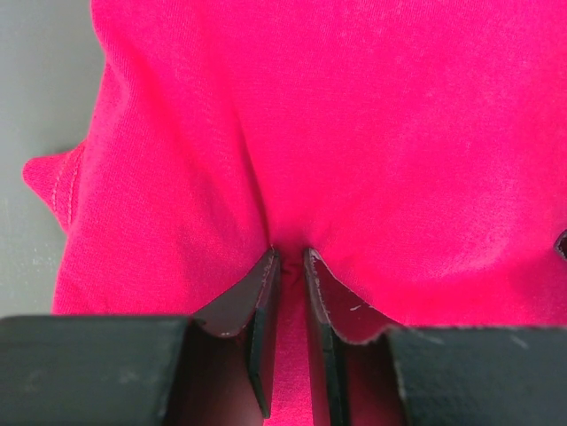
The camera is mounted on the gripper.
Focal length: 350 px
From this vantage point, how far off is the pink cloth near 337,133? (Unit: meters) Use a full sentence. In camera coordinates, the pink cloth near 337,133 has a depth of 0.132 meters.
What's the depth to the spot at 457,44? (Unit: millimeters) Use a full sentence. The spot at 457,44 has a depth from the camera of 126 millimeters.
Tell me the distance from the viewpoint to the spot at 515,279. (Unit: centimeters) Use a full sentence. The range from the camera to the spot at 515,279 is 15.2 centimeters.
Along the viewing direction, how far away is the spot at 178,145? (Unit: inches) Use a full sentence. Measured from the camera, the spot at 178,145 is 5.0 inches away.
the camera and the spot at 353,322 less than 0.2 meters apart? yes
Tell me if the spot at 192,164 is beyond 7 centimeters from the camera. yes
